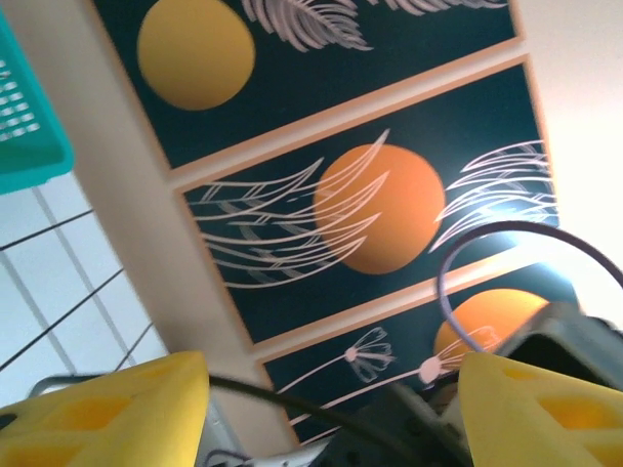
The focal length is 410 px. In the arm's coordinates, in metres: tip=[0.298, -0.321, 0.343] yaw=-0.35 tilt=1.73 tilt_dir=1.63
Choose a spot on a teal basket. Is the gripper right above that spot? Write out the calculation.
Teal basket: at (35, 146)
Spot straight below the gripper: left of the image
Gap right in the image ≈ -0.209 m, after correcting for the viewing angle (in raw pixels, the point is right of the landing spot)
Gap up in the image ≈ 0.313 m
Image right, in the arm's axes = (cos(yaw), sin(yaw)) = (cos(-0.35), sin(-0.35)) = (0.939, -0.343)
Image up, in the arm's axes = (-sin(yaw), cos(yaw)) = (0.343, 0.939)
Move = gap right · image right + gap up · image up = -0.209 · (0.939, -0.343) + 0.313 · (0.343, 0.939) = (-0.089, 0.366) m
Goal = tip + move = (0.298, -0.321) + (-0.089, 0.366) = (0.209, 0.045) m
Length of the move = √((-0.089)² + 0.366²) = 0.377 m
Lined up (within 0.02 m)? 0.377 ≥ 0.02, so no
